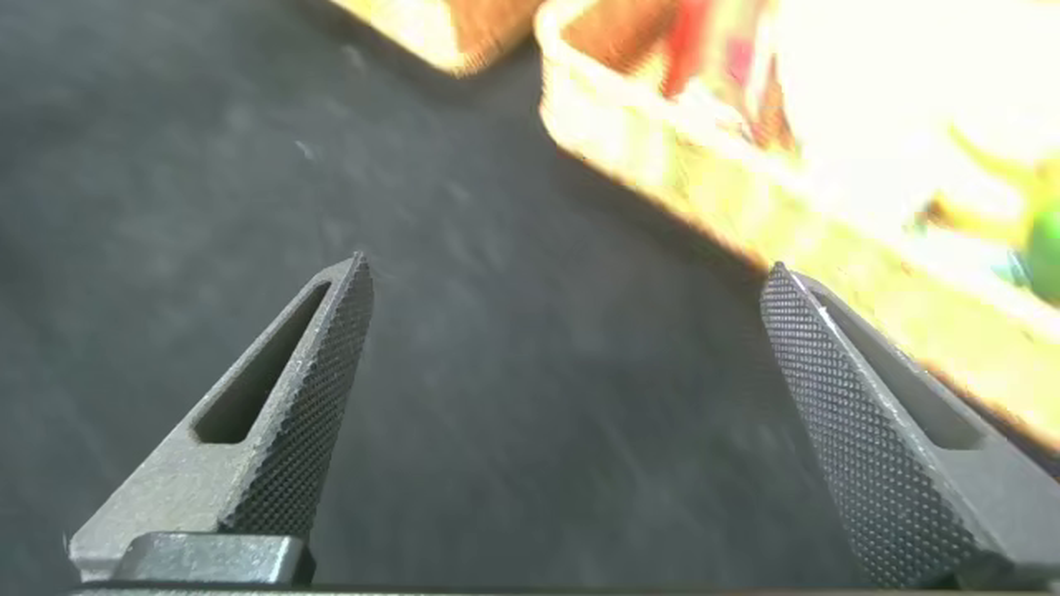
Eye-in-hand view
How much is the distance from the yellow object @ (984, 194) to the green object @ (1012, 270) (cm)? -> approximately 4 centimeters
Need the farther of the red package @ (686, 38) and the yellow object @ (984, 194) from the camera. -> the red package
